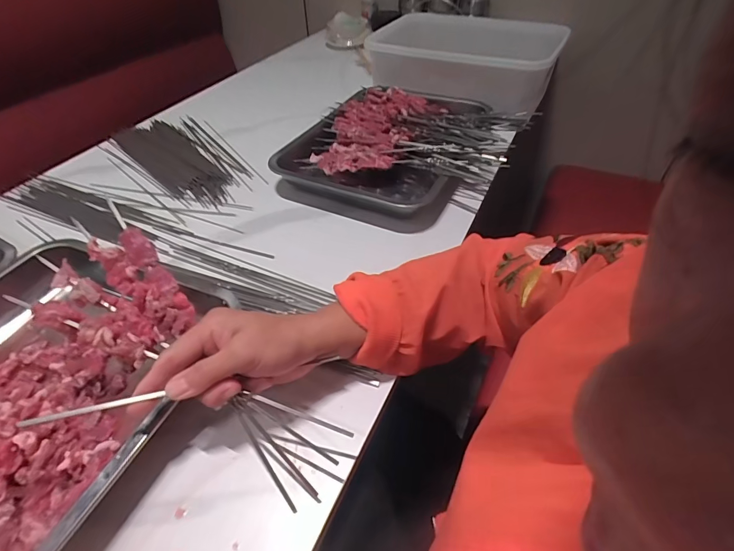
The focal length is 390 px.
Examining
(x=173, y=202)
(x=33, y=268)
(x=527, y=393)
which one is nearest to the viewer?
(x=527, y=393)

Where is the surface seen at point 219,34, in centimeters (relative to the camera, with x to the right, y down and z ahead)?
(-59.9, -97.7, 157.0)

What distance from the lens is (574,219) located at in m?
1.354

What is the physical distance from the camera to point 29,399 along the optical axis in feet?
1.091

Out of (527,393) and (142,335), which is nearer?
(527,393)

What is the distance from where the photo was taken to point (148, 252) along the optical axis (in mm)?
312

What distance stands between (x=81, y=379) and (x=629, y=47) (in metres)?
1.180

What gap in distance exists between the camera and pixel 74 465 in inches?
11.80

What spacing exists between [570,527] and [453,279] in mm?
204

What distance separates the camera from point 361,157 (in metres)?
0.580

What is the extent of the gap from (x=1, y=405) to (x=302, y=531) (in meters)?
0.267

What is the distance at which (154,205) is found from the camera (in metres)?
0.578

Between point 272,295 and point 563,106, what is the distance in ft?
2.801

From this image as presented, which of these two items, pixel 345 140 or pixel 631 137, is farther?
pixel 631 137

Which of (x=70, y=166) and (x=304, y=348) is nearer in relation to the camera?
(x=304, y=348)

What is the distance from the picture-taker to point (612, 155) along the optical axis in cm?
116.5

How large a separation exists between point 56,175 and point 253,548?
685 millimetres

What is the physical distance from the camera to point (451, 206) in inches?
21.67

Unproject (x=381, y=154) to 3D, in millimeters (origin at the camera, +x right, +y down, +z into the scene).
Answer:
(21, -180, 578)

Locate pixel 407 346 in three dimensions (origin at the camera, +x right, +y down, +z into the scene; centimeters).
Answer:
(3.5, 6.2, 33.7)

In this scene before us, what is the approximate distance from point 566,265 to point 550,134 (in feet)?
2.743

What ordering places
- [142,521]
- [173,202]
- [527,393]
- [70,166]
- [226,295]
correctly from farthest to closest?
[70,166]
[173,202]
[226,295]
[142,521]
[527,393]

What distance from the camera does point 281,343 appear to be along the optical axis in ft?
0.954
